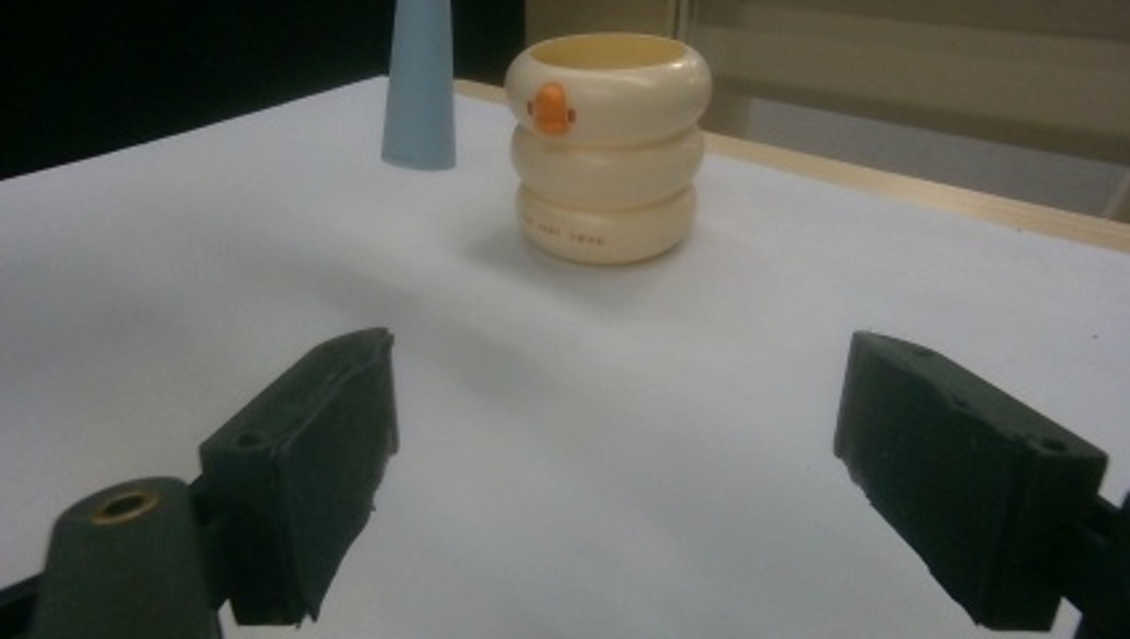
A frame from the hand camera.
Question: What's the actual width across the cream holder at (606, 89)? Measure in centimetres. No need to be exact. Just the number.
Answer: 10

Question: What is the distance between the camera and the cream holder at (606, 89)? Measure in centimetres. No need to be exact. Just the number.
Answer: 26

